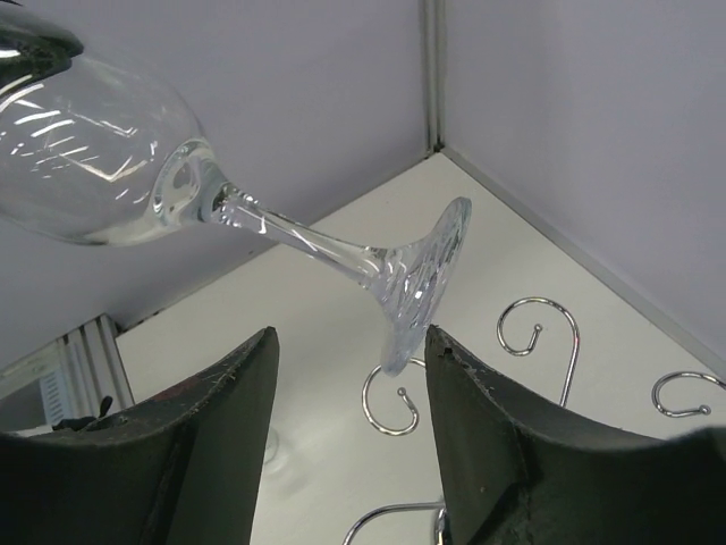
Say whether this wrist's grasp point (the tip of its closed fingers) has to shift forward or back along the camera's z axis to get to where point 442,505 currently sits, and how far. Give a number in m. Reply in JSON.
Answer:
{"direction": "forward", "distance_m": 0.396}

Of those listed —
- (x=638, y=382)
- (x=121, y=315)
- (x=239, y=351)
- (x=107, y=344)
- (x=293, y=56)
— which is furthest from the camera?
(x=121, y=315)

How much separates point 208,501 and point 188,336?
71.4cm

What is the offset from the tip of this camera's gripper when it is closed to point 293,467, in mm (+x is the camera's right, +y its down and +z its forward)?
(-90, 237, 449)

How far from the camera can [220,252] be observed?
0.85 metres

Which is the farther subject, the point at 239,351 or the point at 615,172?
the point at 615,172

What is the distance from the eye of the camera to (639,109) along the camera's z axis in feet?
1.73

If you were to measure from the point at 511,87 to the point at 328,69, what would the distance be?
11.47 inches

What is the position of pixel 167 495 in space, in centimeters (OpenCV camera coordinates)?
(-2.8, 3.1, 6.3)

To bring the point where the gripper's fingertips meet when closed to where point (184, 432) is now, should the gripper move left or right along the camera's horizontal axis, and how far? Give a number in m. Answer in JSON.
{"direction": "left", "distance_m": 0.024}

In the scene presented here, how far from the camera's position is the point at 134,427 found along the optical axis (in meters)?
0.07

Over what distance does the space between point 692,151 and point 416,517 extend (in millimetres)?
536

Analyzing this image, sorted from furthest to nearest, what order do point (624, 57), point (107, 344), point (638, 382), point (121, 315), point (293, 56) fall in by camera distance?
point (121, 315)
point (107, 344)
point (293, 56)
point (638, 382)
point (624, 57)

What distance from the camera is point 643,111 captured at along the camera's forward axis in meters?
0.52

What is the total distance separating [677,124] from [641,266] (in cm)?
22.5

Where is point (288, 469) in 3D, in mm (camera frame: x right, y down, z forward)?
(-100, 260, 597)

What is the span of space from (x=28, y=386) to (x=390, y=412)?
60.0 cm

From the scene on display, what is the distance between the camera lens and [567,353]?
0.63m

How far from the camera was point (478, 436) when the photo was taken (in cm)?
8.2

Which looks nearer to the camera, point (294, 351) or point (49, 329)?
point (294, 351)

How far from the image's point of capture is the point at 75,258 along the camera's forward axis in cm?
69.6

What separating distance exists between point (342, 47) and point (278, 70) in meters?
0.11

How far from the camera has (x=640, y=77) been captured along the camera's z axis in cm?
50.4

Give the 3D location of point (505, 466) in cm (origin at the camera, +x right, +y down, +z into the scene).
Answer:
(2.2, 2.9, 6.7)

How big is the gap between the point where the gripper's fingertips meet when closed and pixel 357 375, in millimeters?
526

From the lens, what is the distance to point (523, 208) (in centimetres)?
79.7
